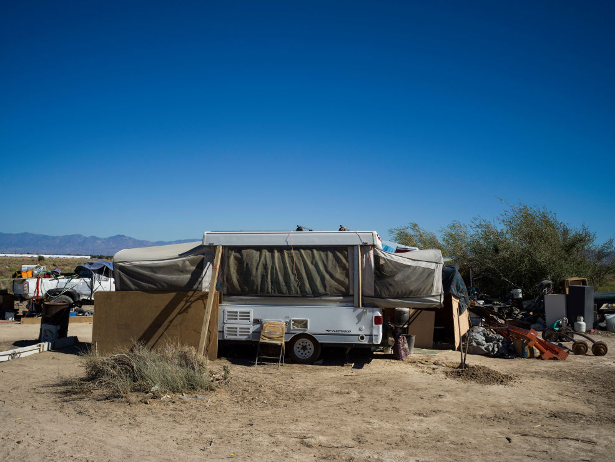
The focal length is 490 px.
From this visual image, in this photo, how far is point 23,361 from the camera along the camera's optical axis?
9313 millimetres

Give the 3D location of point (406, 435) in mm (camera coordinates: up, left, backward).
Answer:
(-2298, -1116, -5503)

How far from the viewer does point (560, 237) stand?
20074 mm

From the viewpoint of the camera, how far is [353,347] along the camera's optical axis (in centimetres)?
940

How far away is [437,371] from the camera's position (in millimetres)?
9134

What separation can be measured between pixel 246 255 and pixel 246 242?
26 centimetres

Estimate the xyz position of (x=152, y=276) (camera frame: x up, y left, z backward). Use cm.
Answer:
(-92, 317, -993)

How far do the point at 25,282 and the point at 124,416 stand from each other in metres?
13.8

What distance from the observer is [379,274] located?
31.1 feet

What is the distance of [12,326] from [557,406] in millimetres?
15097

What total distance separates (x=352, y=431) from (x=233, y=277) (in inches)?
193

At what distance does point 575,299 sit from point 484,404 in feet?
31.2

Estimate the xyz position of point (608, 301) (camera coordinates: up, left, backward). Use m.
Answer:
(-2.29, -9.84, -16.05)

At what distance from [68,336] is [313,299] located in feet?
25.3

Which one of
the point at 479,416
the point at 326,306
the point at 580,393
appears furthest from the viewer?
the point at 326,306

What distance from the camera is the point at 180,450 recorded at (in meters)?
4.90

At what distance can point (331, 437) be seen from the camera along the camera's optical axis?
540 centimetres

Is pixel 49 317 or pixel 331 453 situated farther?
pixel 49 317

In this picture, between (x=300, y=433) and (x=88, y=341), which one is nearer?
(x=300, y=433)

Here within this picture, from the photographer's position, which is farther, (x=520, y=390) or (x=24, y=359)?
(x=24, y=359)

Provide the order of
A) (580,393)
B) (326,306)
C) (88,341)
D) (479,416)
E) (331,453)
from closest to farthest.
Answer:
(331,453) → (479,416) → (580,393) → (326,306) → (88,341)

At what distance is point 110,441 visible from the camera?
198 inches

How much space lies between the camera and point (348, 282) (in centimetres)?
954
